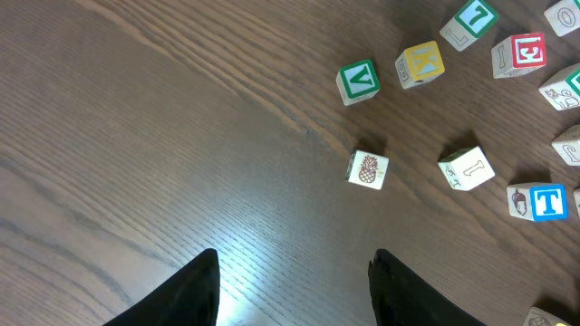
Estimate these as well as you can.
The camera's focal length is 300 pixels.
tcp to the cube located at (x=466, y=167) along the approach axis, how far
It's 162 mm.
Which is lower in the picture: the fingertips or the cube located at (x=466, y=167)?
The fingertips are lower in the picture.
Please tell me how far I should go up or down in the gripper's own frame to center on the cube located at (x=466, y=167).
In the gripper frame, the vertical correction needed to align with the cube located at (x=466, y=167) is 46 mm down.
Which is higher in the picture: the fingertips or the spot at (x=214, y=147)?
In the picture, the spot at (x=214, y=147) appears higher than the fingertips.
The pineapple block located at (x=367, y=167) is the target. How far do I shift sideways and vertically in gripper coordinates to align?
It's 68 mm right and 47 mm down in the gripper's frame.
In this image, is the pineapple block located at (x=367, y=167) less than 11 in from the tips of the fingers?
Yes.
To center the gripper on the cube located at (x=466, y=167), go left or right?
Hmm, right.
